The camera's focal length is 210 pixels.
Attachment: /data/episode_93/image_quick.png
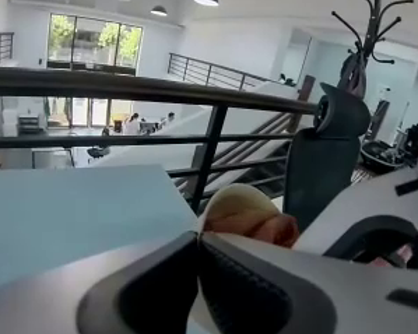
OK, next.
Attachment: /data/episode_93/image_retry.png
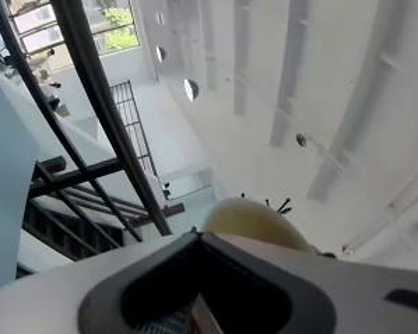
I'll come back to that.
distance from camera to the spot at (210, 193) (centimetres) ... 589.5
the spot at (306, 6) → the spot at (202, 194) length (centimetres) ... 489.5
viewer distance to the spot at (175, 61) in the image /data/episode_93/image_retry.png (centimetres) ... 668.3
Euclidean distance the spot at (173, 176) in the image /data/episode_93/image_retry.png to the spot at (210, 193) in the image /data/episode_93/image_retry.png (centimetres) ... 134.8
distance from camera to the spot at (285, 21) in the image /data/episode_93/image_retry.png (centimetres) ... 290.4
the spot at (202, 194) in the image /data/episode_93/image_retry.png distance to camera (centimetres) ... 583.4
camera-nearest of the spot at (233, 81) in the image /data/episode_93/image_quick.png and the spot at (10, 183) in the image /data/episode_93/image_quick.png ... spot at (10, 183) in the image /data/episode_93/image_quick.png
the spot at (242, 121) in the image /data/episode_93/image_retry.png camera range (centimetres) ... 540.4
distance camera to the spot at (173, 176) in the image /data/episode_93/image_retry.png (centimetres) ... 498.8
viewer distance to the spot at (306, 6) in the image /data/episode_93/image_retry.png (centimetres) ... 251.9
